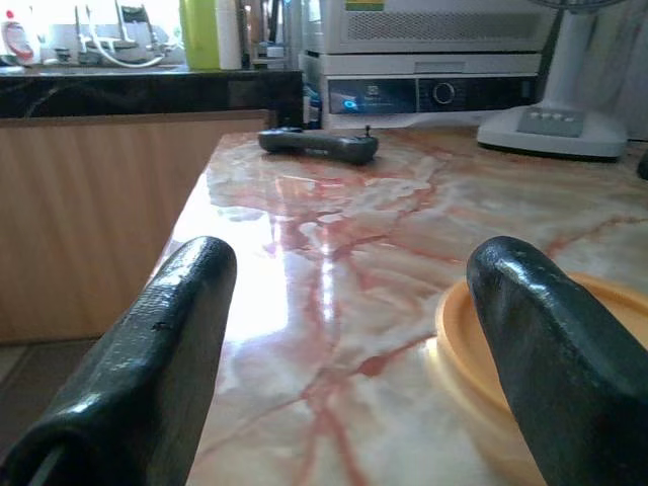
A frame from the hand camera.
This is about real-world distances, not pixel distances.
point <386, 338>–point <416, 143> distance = 0.565 m
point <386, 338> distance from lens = 0.270 m
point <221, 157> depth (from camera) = 0.673 m
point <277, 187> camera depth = 0.538 m
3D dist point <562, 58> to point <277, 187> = 0.586 m
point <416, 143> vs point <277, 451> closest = Point <277, 451>
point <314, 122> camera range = 1.039 m
